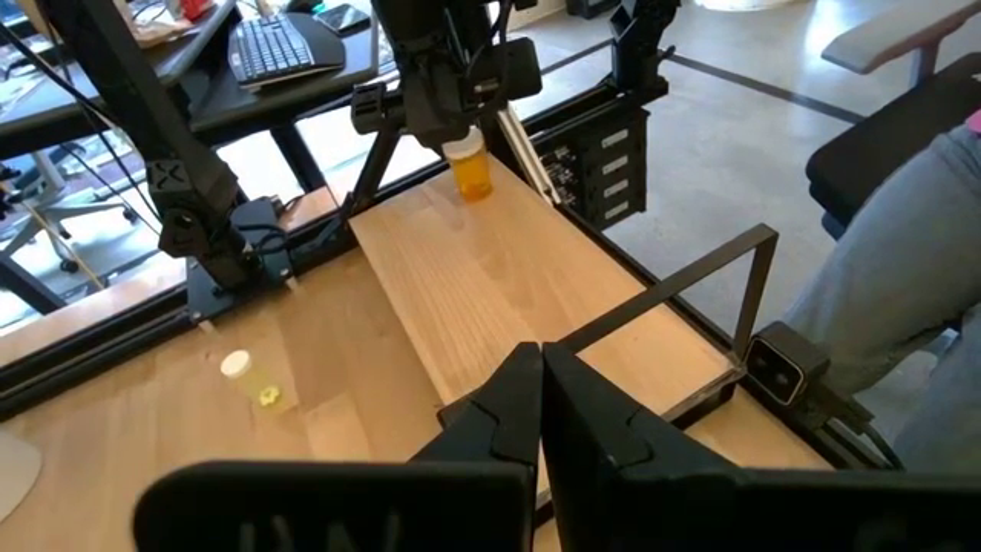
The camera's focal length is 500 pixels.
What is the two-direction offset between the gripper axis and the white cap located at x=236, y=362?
In the gripper's own frame, pointing the fingers straight at the white cap located at x=236, y=362 calls for a shift of 24.5 centimetres to the left and 16.7 centimetres down.

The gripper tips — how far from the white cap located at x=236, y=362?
The fingertips are 42.1 centimetres from the white cap located at x=236, y=362.

